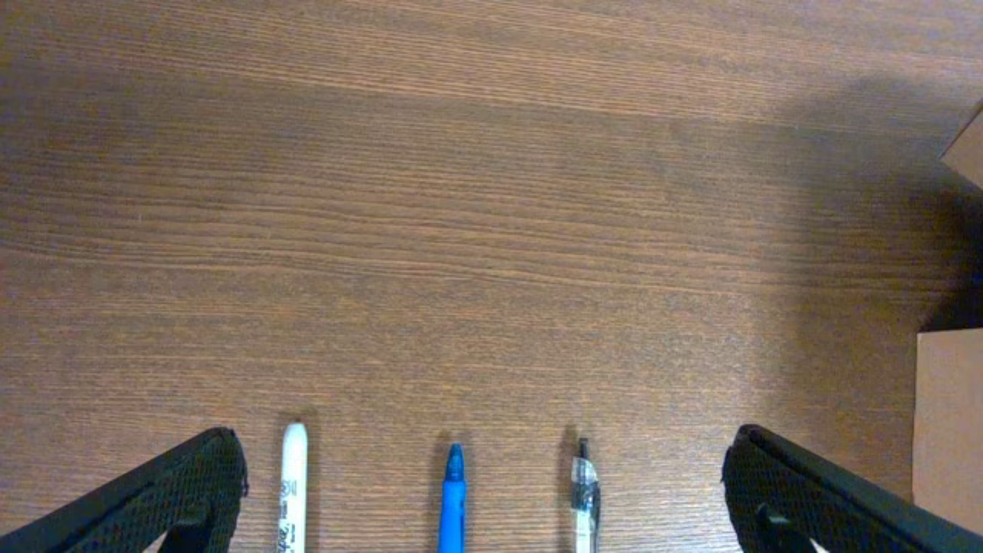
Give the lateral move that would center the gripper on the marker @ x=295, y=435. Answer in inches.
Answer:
left by 3.6 in
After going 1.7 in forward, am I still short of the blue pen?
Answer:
yep
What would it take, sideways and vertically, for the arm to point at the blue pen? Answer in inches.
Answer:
left by 0.7 in and down by 4.6 in
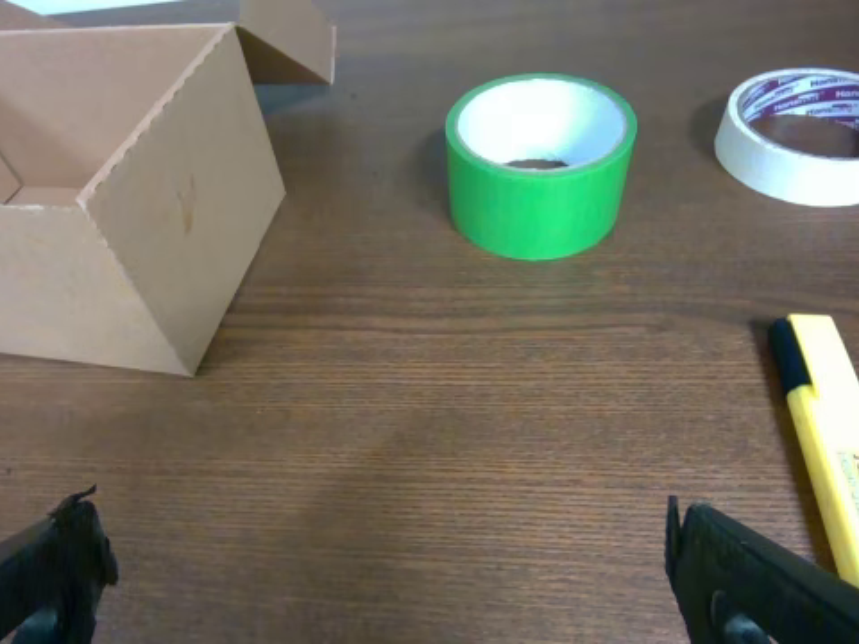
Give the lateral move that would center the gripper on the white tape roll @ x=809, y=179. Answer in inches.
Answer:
right by 8.0 in
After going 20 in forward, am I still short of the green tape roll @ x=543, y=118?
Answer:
nope
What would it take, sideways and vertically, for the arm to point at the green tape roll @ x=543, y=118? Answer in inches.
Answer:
right by 3.2 in and up by 1.6 in
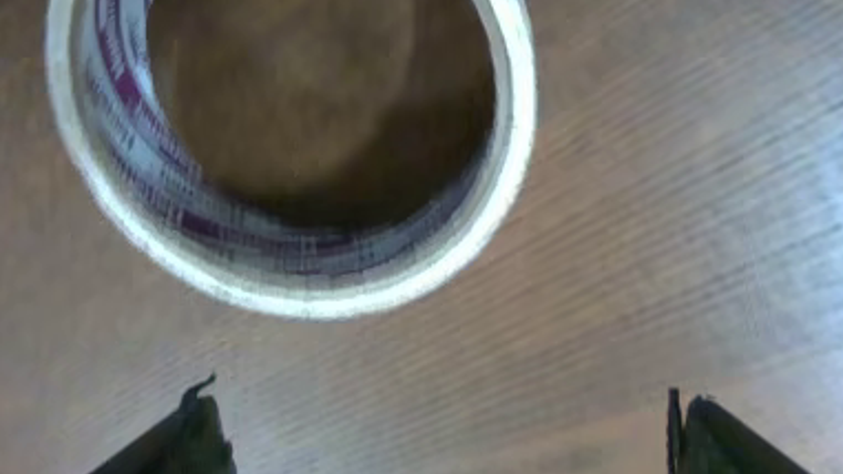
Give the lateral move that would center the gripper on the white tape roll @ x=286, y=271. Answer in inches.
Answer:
left by 1.4 in
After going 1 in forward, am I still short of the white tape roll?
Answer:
yep
